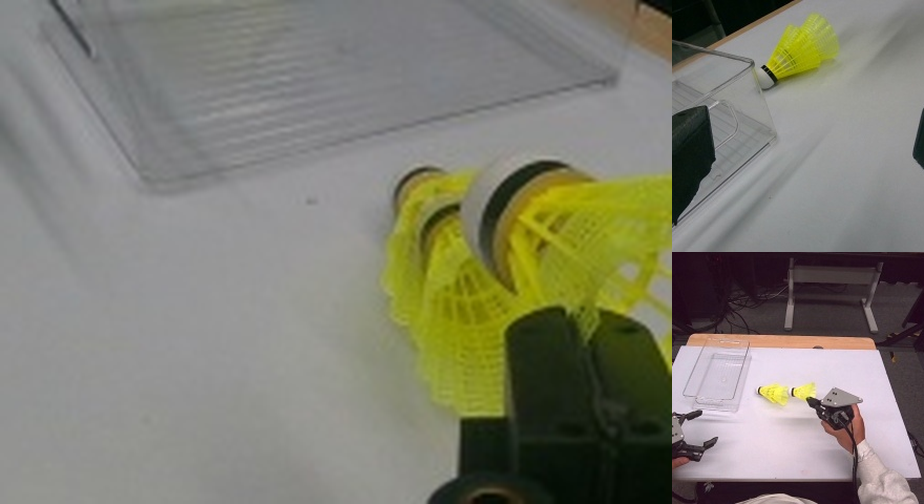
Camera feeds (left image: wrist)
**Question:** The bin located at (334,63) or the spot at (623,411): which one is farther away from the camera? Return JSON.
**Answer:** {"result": "bin located at (334,63)"}

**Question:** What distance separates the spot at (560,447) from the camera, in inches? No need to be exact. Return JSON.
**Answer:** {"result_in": 3}

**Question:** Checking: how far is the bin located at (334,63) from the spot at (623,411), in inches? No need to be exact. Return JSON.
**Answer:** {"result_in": 11}

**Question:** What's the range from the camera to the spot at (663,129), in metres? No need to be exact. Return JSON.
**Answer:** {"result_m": 0.38}

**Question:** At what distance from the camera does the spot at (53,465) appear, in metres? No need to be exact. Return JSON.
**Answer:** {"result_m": 0.23}

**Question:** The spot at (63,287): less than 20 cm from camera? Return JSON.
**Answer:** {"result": false}

